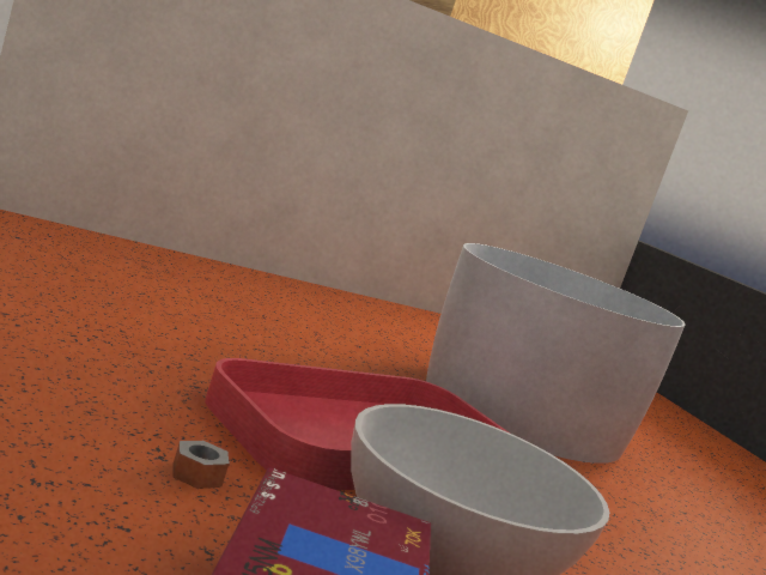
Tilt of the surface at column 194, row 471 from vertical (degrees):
0 deg
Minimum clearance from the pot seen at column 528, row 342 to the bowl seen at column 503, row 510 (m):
0.168 m
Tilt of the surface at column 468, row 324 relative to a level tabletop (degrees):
88 deg
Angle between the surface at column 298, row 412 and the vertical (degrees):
90 deg
